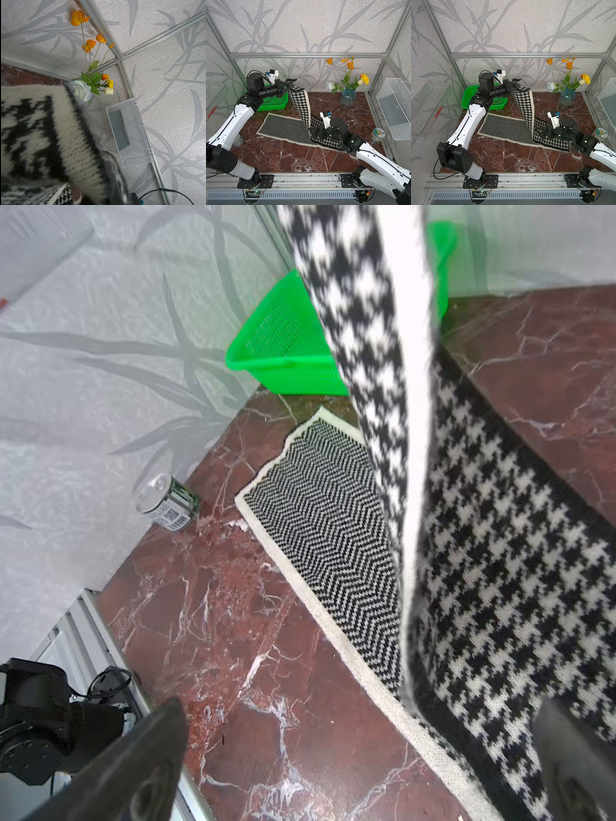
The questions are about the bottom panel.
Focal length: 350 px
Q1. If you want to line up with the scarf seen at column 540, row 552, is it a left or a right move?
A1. Right for the scarf seen at column 540, row 552.

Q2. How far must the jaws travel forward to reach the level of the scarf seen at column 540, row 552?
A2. 197 millimeters more.

